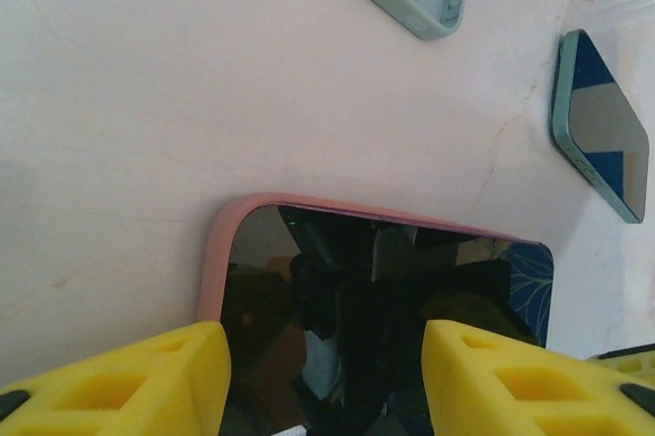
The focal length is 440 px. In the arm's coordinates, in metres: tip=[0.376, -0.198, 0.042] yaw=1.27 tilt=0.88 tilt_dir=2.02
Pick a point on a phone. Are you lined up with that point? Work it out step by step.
Phone: pixel (597, 129)
Going straight down, the gripper lands at: (274, 329)
Gap right in the picture ≈ 0.222 m
Gap up in the picture ≈ 0.077 m
Picture right, in the arm's axes = (cos(yaw), sin(yaw)) = (cos(1.27), sin(1.27)) = (0.296, 0.955)
Picture up, in the arm's axes = (-sin(yaw), cos(yaw)) = (-0.955, 0.296)
Move = gap right * picture right + gap up * picture up = 0.222 * (0.296, 0.955) + 0.077 * (-0.955, 0.296) = (-0.008, 0.235) m
New position = tip + move = (0.376, -0.198) + (-0.008, 0.235) = (0.368, 0.037) m
Length of the move = sqrt((-0.008)^2 + 0.235^2) = 0.235 m
Lined up (within 0.02 m)? 0.235 >= 0.02, so no
